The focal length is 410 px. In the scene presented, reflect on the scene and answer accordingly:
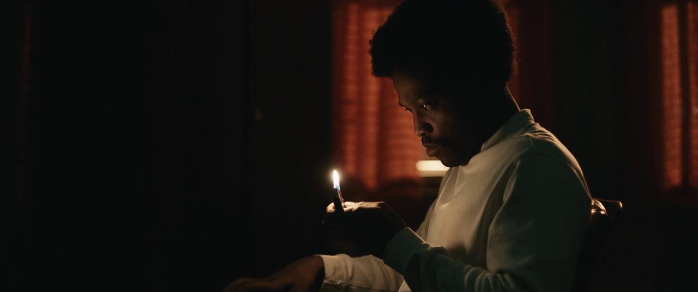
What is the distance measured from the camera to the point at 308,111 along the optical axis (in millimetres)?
2650

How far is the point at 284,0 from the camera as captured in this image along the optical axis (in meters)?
2.54

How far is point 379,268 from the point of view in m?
1.29

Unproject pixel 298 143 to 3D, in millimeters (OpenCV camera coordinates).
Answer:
(-317, -19, 2586)

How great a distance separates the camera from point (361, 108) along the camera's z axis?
9.91ft

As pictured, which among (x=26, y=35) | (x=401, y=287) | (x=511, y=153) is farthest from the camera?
(x=26, y=35)

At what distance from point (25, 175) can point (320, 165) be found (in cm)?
151

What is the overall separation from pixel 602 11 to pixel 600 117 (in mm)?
829

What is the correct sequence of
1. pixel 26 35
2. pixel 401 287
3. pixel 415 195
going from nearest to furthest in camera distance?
pixel 401 287, pixel 26 35, pixel 415 195

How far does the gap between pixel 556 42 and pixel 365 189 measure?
1.84 metres

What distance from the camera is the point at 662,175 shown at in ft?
10.2

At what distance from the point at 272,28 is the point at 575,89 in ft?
7.78

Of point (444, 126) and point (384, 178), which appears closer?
point (444, 126)

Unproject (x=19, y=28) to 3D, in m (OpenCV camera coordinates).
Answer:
(-1.43, -0.51, 1.79)

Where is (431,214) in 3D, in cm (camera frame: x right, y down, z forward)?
(26, 22, 132)

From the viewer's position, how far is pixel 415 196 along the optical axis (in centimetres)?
300

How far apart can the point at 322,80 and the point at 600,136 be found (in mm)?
2238

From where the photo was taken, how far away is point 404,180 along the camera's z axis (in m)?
3.01

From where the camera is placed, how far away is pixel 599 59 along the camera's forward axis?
127 inches

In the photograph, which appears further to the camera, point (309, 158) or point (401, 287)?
point (309, 158)

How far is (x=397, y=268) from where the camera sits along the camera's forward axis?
82 centimetres

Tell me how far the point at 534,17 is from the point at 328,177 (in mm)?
1954

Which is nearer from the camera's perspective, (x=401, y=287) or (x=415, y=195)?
(x=401, y=287)
